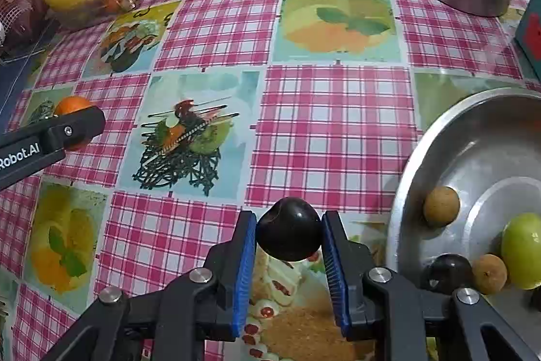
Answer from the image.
How far apart, point to point, are the dark plum seen at (289, 228) and the tangerine seen at (70, 104)? Use inches.
=> Approximately 5.8 inches.
The dark plum width? Use inches.
=> Approximately 1.1 inches.
Nearer to camera: the steel bowl, or the green fruit?
=> The green fruit.
